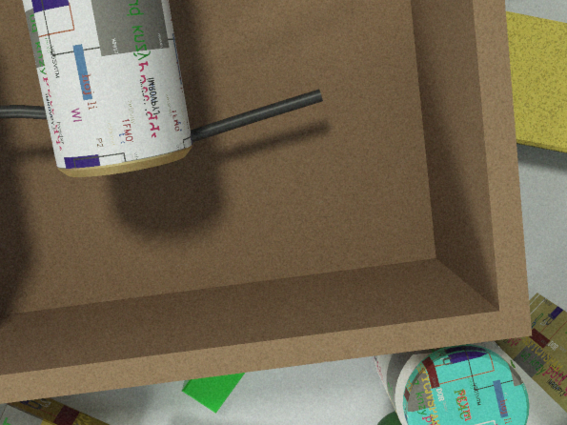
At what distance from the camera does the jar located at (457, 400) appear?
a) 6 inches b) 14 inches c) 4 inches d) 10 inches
b) 14 inches
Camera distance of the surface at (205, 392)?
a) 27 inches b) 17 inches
b) 17 inches
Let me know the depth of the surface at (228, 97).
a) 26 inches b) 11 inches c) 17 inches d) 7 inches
c) 17 inches
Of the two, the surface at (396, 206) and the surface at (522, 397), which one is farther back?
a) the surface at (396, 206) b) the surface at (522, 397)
a) the surface at (396, 206)
